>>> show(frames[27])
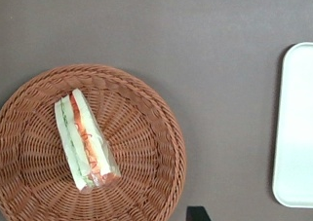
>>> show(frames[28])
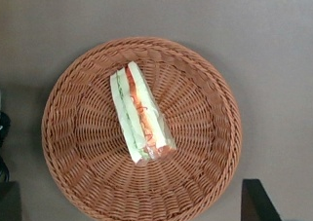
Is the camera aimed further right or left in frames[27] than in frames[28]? right
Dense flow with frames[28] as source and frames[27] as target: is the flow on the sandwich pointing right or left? left
